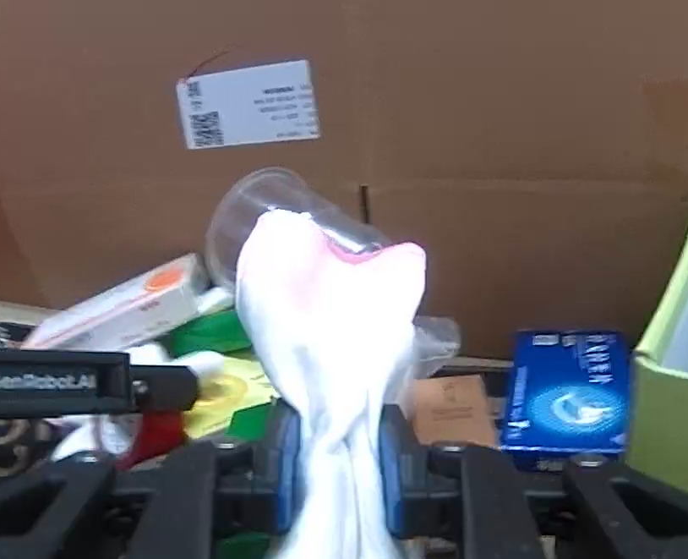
Question: Say the depth of the surface at (537,243). Use centimeters.
Answer: 30.8

Question: Say the depth of the surface at (522,242). Use centimeters.
Answer: 31.0

Question: Say the depth of the surface at (541,336). Use centimeters.
Answer: 31.2

